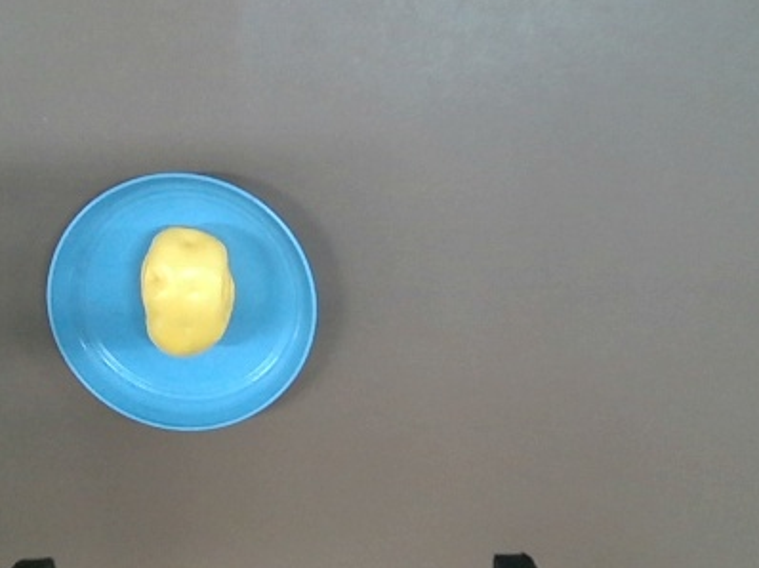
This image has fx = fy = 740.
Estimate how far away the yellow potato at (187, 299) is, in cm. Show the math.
Physical size: about 8.8 cm
Opposite edges: (187, 229), (187, 355)
Size in pixels = 355 - 229 = 126 px
Depth = focal length * physical size / size in pixels = 740 * 8.8 / 126 = 51.7 cm
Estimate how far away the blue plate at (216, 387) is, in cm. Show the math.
Physical size: about 19.8 cm
Opposite edges: (48, 302), (315, 302)
Size in pixels = 315 - 48 = 267 px
Depth = focal length * physical size / size in pixels = 740 * 19.8 / 267 = 54.9 cm
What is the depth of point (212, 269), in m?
0.505
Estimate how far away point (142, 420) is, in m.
0.571
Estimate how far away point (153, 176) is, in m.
0.520
